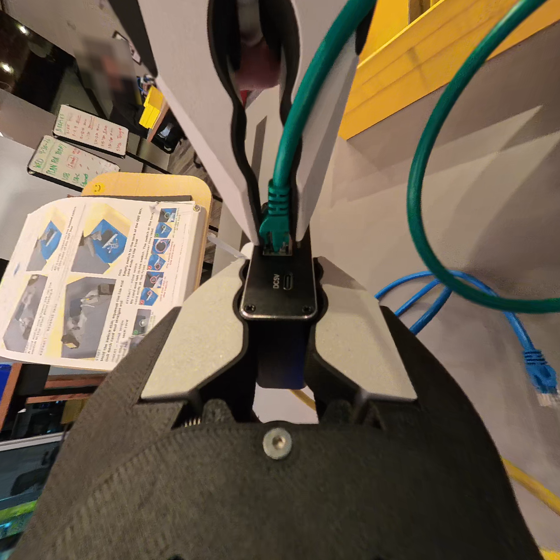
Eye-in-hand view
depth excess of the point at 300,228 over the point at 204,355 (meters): 0.028
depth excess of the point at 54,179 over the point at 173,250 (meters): 0.752
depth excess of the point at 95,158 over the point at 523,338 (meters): 1.088
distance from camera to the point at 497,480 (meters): 0.047
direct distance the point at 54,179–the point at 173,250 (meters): 1.263
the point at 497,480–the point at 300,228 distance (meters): 0.089
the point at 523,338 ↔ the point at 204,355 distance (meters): 0.255
